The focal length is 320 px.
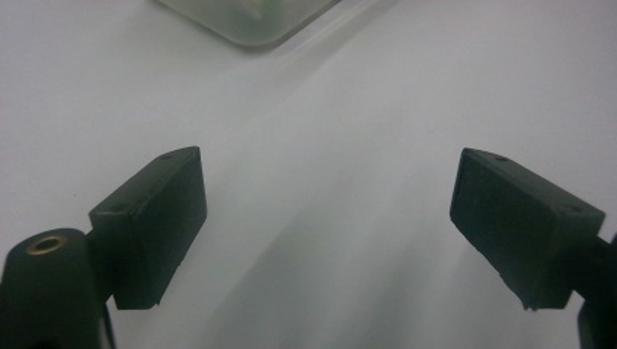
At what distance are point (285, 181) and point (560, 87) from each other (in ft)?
0.509

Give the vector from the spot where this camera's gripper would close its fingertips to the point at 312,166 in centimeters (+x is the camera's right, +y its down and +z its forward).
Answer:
(-0.8, -1.0, 3.2)

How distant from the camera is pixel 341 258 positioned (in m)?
0.121

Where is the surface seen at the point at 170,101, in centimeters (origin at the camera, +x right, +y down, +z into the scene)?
(-7.4, -4.0, 17.1)

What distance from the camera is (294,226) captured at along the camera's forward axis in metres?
0.129

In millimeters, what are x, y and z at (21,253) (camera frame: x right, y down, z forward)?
(-56, 16, 62)

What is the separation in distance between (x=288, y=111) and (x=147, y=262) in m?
0.111

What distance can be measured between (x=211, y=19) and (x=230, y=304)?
0.524 feet

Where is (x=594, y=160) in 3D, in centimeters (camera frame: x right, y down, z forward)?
(13.0, -0.6, 14.1)

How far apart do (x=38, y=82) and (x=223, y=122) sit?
4.79 inches

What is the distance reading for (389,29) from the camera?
19.9cm

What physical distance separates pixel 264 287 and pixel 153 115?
11.0 centimetres

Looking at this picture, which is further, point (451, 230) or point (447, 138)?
point (447, 138)

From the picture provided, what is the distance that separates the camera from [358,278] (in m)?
0.117

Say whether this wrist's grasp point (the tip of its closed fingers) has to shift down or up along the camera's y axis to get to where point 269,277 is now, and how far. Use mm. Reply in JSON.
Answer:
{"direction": "down", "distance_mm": 32}

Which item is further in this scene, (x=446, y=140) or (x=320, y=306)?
(x=446, y=140)

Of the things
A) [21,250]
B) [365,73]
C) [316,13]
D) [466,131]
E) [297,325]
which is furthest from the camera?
[316,13]

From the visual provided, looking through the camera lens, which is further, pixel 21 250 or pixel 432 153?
pixel 432 153

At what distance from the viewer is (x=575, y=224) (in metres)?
0.066

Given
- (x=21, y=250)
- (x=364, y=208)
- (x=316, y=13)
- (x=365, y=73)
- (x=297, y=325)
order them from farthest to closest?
(x=316, y=13) > (x=365, y=73) > (x=364, y=208) > (x=297, y=325) > (x=21, y=250)

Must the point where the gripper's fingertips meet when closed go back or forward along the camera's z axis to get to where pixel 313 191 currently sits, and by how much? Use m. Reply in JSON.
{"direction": "forward", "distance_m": 0.025}

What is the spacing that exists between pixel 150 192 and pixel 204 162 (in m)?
0.076

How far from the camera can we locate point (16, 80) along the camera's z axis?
0.186 meters

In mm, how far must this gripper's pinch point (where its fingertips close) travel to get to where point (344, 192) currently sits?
25

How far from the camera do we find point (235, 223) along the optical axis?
0.130 metres

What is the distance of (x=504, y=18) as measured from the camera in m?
0.201

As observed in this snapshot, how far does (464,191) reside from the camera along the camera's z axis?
9.4 centimetres
